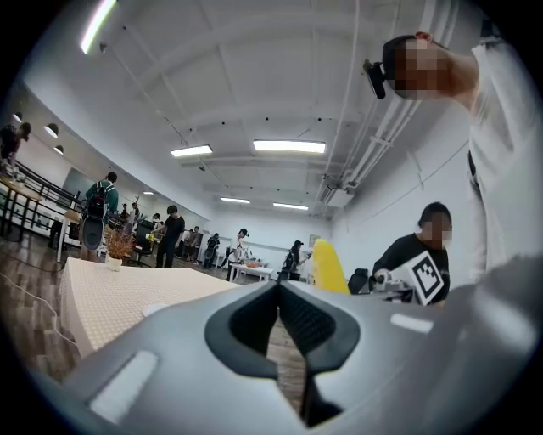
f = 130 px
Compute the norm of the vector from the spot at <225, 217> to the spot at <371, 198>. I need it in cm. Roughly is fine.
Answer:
523 centimetres
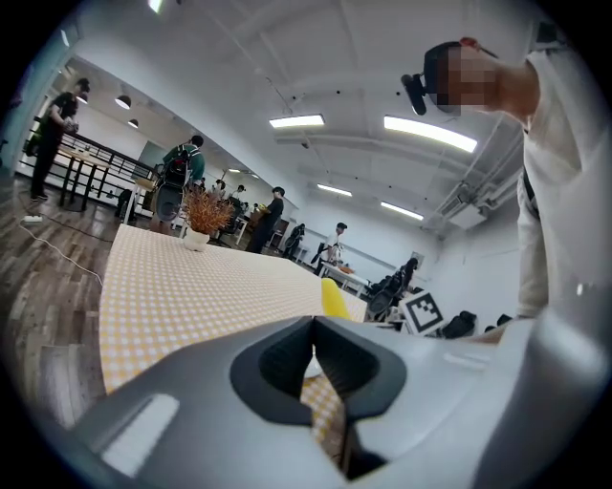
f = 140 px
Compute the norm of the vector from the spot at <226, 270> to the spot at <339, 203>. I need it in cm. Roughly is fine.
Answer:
506 centimetres
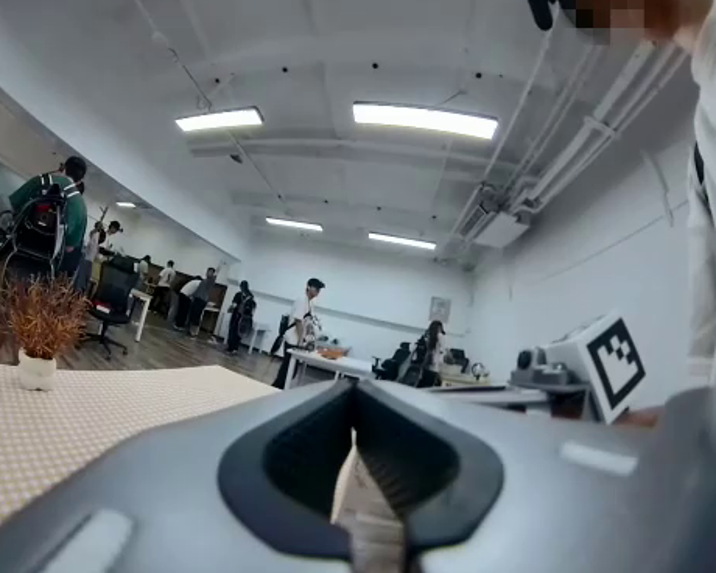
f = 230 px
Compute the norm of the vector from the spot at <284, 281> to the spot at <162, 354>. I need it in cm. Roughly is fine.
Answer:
283 centimetres
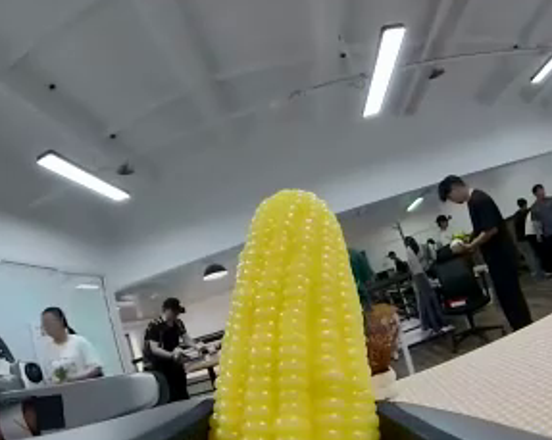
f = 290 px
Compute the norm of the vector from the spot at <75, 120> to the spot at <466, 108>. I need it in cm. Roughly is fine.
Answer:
537 centimetres
